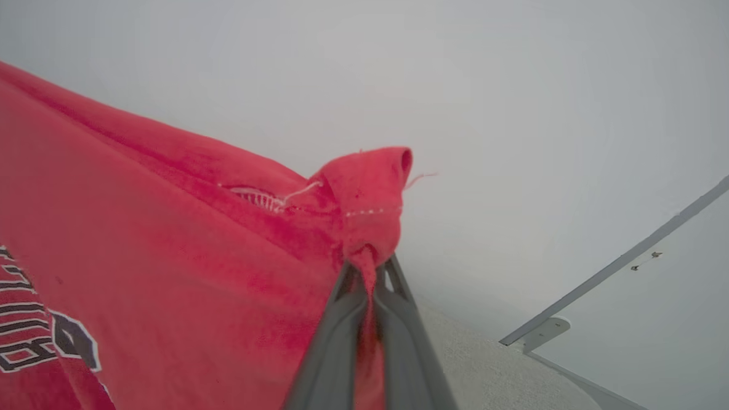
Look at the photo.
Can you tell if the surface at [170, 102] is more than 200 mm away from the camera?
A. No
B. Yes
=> B.
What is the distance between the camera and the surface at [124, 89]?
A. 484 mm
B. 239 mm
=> A.
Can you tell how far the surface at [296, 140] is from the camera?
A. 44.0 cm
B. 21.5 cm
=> A.
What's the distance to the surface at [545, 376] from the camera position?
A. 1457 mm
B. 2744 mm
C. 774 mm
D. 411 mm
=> D.
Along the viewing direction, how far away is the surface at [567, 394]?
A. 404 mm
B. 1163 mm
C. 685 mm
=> A.
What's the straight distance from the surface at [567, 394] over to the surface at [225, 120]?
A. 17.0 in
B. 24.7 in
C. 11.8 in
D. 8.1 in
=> B.
